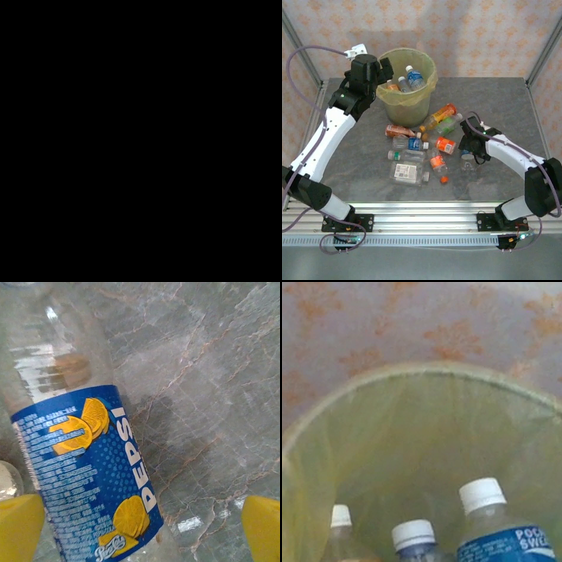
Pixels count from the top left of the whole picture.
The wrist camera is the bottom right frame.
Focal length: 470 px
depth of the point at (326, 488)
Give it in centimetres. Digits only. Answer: 28.5
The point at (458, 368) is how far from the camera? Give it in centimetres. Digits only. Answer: 33.7
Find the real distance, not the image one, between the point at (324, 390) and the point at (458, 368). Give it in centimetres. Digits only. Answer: 22.7
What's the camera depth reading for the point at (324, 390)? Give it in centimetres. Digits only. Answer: 51.9
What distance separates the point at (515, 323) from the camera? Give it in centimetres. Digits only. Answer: 44.7
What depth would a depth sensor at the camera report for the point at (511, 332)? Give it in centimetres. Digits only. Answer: 45.5
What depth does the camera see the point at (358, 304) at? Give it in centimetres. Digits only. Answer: 44.0
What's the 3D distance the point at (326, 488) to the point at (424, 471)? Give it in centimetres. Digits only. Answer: 11.7
